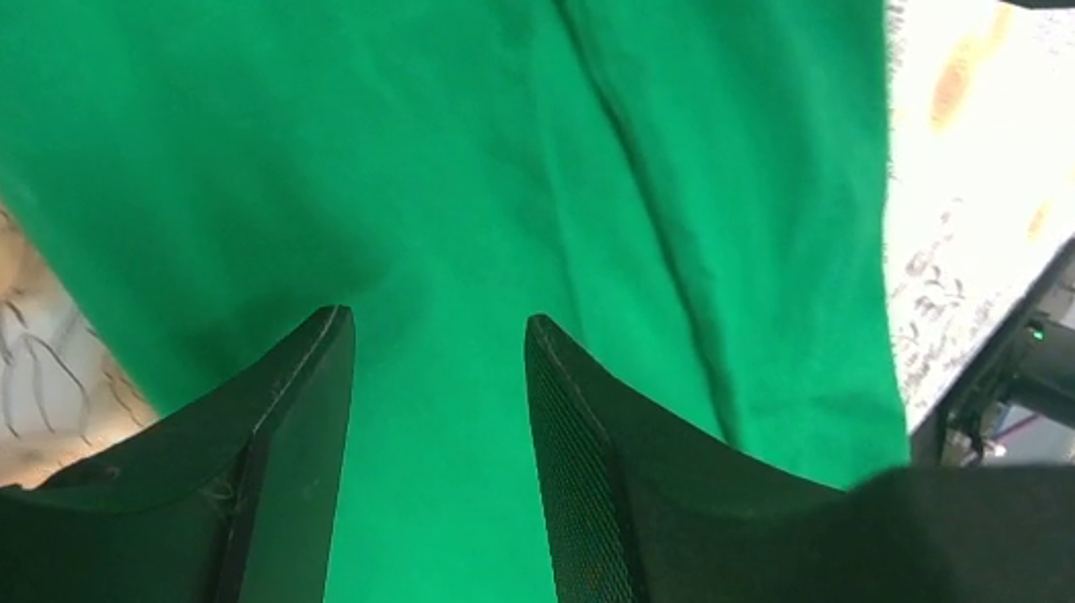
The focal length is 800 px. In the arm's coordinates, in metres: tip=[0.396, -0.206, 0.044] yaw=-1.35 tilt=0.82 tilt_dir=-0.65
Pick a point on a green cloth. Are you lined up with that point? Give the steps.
Green cloth: at (295, 23)
Going straight down, the gripper lands at: (357, 280)
Offset right in the image ≈ -0.011 m
Offset up in the image ≈ 0.054 m
Image right, in the arm's axes = (cos(yaw), sin(yaw)) = (cos(-1.35), sin(-1.35)) = (0.219, -0.976)
Image up, in the arm's axes = (-sin(yaw), cos(yaw)) = (0.976, 0.219)
Move = offset right · image right + offset up · image up = -0.011 · (0.219, -0.976) + 0.054 · (0.976, 0.219) = (0.050, 0.023) m
Goal = tip + move = (0.396, -0.206) + (0.050, 0.023) = (0.446, -0.183) m
Length of the move = √(0.050² + 0.023²) = 0.055 m
Lined up (within 0.02 m)? 0.055 ≥ 0.02, so no
